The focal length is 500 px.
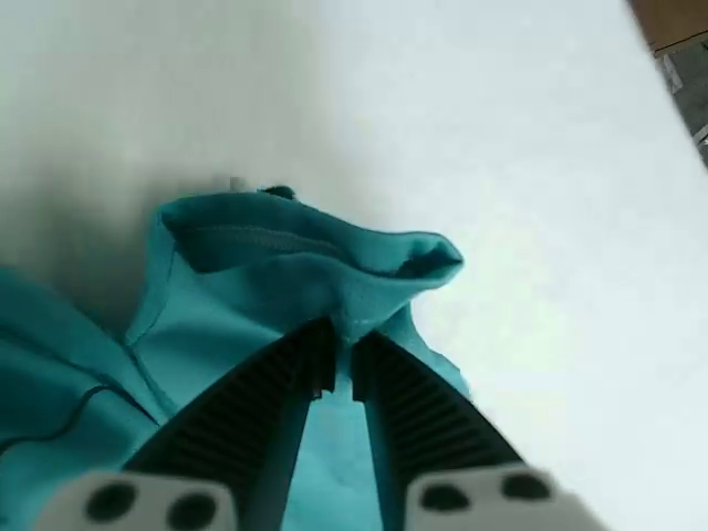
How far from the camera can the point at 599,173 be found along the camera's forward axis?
0.905ft

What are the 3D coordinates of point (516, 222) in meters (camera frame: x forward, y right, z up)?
(0.267, 0.089, 0.019)

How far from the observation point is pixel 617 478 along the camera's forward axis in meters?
0.301

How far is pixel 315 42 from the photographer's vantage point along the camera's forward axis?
0.235 meters

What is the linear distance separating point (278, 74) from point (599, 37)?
6.79 inches

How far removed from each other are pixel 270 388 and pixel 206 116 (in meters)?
0.157

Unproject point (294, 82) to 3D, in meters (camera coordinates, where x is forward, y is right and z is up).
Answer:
(0.233, -0.025, 0.082)

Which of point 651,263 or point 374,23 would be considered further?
point 651,263

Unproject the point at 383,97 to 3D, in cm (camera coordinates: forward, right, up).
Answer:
(24.2, 1.7, 7.7)

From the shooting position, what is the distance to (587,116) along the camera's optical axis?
0.271 metres

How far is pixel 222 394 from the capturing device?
0.337 feet

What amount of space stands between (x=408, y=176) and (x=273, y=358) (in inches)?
6.08

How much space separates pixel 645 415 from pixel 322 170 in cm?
24.2

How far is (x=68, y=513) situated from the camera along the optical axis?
0.069m

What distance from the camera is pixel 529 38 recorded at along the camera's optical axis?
25.8 cm

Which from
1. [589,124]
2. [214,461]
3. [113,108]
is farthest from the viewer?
[589,124]

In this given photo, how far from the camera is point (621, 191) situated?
0.922 ft

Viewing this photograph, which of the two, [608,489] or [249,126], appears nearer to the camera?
[249,126]

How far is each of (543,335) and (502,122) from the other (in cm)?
11.8

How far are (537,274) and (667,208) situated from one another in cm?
9.1

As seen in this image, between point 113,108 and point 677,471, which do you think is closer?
point 113,108

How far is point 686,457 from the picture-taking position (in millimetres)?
314

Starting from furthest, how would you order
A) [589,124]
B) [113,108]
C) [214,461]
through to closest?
[589,124]
[113,108]
[214,461]
